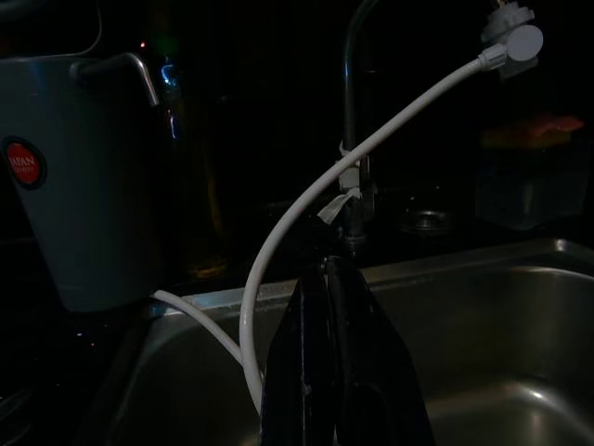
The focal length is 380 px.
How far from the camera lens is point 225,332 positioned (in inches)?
16.41

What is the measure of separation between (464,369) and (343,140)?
1.109 ft

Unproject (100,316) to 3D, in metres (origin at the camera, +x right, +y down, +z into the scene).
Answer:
(-0.205, 0.105, 0.389)

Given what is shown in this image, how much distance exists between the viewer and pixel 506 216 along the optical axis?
501mm

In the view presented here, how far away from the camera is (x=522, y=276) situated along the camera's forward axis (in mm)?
461

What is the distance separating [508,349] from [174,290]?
1.416 ft

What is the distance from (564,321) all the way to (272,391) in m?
0.514

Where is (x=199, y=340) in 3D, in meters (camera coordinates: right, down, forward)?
(-0.106, 0.135, 0.403)

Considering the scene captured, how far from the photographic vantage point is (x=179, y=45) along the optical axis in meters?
0.396

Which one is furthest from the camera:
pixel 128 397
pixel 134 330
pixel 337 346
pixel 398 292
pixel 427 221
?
pixel 427 221

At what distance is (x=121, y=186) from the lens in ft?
1.215

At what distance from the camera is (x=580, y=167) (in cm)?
48.6

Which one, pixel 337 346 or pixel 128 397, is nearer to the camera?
pixel 337 346

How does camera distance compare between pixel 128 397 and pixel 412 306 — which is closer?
pixel 128 397

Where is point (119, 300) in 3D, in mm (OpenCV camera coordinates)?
(-187, 90, 392)

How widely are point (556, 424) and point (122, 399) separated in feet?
1.613

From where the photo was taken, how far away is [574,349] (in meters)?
0.442

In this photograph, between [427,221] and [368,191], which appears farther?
[427,221]

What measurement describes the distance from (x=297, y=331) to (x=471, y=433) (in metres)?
0.502

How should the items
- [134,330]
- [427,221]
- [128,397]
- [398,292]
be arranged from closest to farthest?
[128,397], [134,330], [398,292], [427,221]

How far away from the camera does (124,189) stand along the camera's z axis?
0.374 metres

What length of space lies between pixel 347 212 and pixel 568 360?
1.057 feet

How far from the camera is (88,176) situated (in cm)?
34.9
